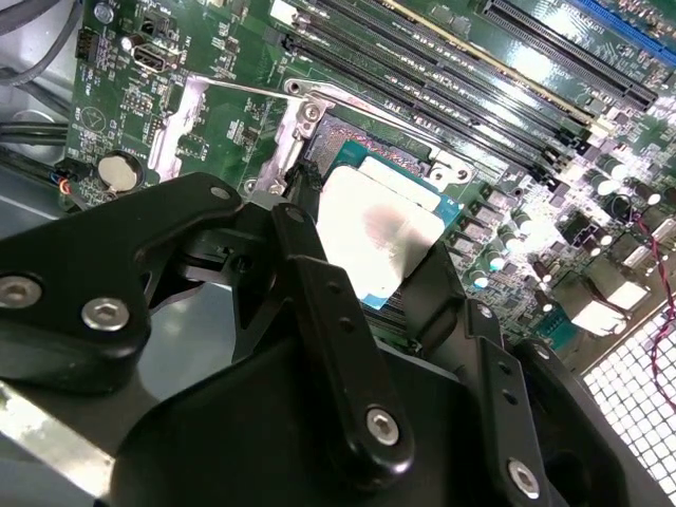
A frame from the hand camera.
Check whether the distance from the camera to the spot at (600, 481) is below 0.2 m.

yep

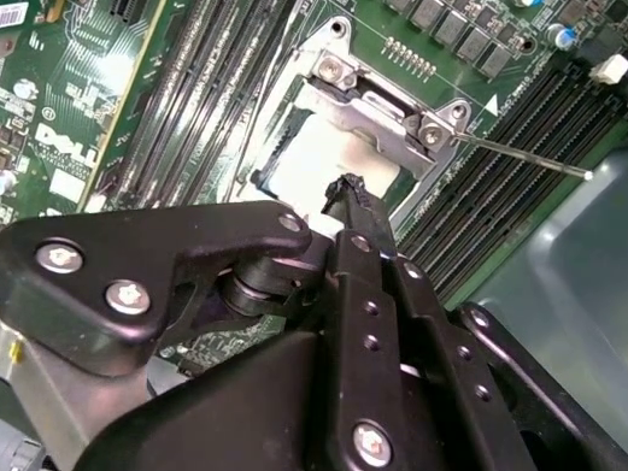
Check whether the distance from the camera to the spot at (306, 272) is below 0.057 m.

nope

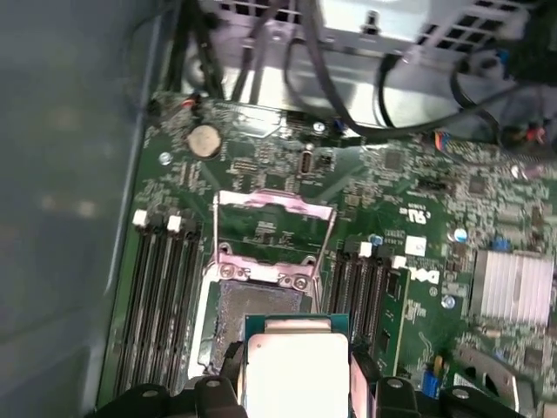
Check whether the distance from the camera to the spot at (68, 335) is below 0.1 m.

nope

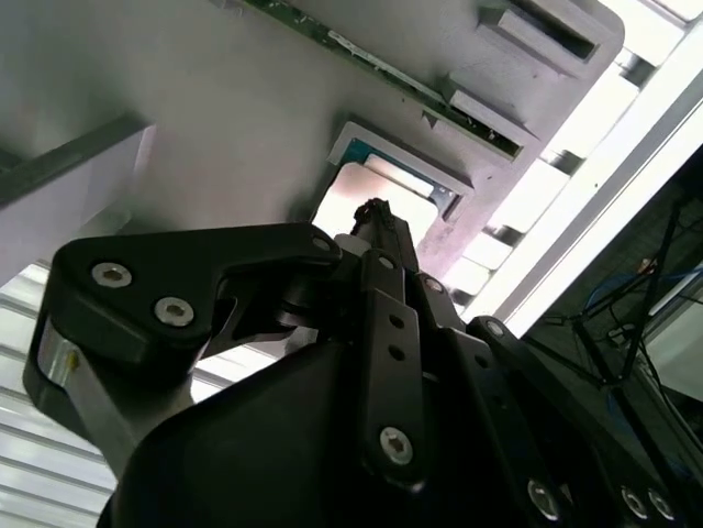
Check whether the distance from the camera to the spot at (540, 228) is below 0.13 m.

nope

